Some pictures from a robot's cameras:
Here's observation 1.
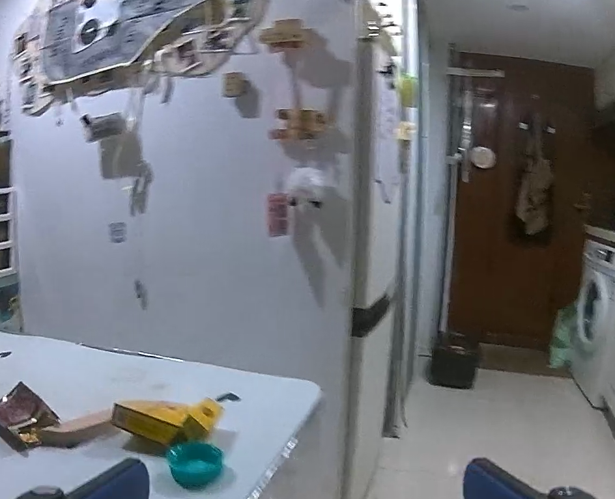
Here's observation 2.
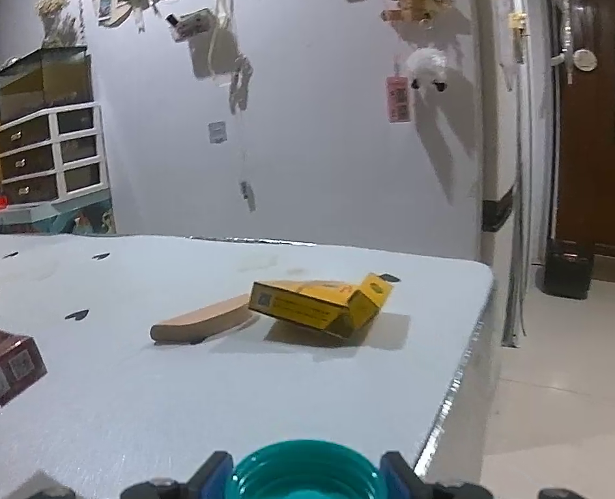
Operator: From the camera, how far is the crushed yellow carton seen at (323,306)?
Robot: About 0.35 meters from the camera.
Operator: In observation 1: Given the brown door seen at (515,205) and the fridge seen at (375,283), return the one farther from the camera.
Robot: The more distant is the brown door.
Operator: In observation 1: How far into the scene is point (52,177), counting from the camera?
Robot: The camera is 1.38 meters from point (52,177).
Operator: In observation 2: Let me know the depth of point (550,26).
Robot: I'd say 2.33 meters.
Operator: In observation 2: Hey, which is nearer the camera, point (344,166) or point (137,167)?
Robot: Should be point (344,166).
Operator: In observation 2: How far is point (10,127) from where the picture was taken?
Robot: Looks like 1.35 meters.
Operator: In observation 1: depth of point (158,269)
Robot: Approximately 1.29 meters.
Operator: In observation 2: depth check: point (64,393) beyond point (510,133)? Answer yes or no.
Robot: No
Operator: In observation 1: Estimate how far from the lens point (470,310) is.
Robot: About 3.06 meters.
